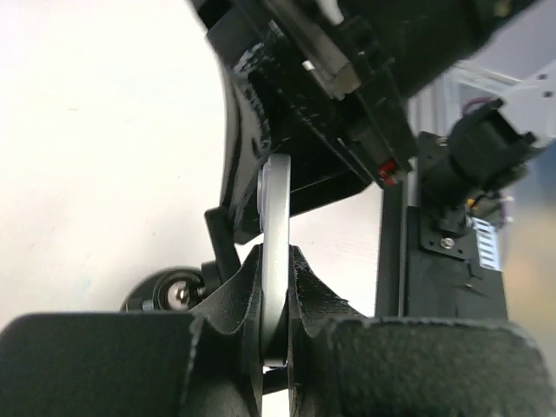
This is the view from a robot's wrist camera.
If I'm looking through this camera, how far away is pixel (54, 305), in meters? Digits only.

0.317

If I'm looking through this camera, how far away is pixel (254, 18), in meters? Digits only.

0.102

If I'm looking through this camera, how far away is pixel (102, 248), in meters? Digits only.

0.347

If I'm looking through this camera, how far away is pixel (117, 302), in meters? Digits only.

0.328

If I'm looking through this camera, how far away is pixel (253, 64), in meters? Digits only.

0.108

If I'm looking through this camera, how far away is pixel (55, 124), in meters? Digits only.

0.397

